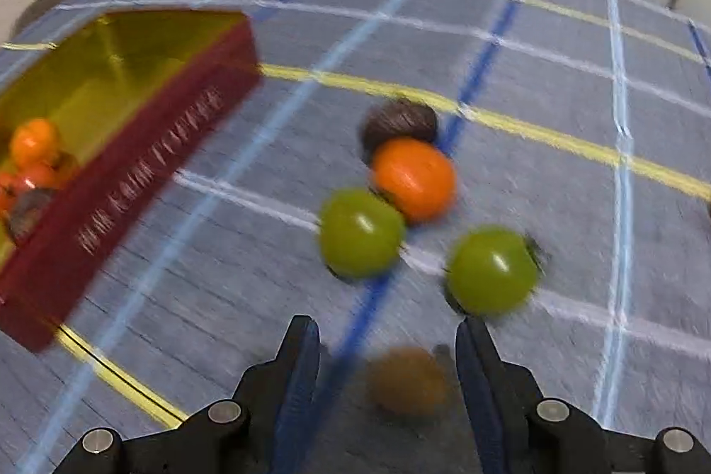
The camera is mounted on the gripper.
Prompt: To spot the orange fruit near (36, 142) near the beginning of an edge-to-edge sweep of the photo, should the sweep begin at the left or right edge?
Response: Left.

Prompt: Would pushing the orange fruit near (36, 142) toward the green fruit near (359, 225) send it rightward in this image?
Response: Yes.

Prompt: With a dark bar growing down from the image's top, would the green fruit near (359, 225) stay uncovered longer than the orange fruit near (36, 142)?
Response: Yes.

